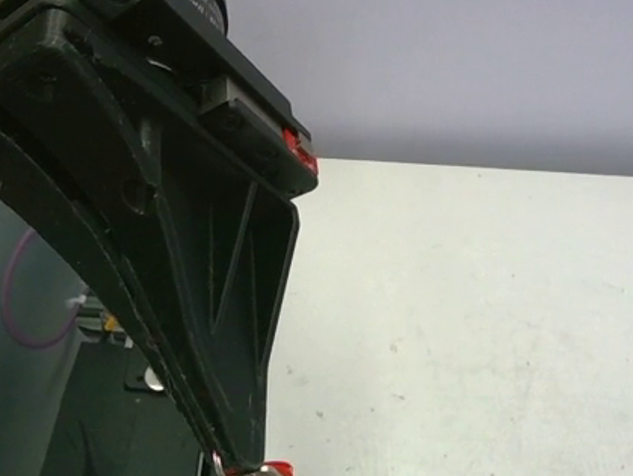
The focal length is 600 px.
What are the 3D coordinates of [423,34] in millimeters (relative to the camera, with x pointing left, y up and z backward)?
(-128, 245, -713)

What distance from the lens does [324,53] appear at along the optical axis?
2.399ft

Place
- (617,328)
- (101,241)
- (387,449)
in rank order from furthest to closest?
1. (617,328)
2. (387,449)
3. (101,241)

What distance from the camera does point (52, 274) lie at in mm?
615

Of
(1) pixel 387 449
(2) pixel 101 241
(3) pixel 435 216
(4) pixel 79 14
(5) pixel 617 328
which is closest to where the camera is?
(4) pixel 79 14

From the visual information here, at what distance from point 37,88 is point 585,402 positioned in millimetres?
559

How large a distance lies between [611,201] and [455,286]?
24.8 centimetres

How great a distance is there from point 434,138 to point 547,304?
0.980 feet

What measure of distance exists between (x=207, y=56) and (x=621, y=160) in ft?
2.810

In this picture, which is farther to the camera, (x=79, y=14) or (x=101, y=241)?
(x=101, y=241)

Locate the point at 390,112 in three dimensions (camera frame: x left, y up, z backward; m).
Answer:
(-0.098, 0.168, -0.799)

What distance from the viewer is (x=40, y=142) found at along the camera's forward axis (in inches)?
5.26

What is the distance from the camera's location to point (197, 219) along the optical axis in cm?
16.0

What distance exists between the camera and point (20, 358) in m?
0.549

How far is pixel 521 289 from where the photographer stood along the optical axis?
25.24 inches

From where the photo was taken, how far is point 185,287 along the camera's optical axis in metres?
0.145

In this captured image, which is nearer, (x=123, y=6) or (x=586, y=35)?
(x=123, y=6)

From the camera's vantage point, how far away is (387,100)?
787 mm

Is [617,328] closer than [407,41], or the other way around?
[617,328]

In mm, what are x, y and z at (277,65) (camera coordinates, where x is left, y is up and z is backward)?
(50, 219, -745)

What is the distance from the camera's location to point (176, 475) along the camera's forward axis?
1.608 ft

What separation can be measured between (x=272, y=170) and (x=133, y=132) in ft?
0.166
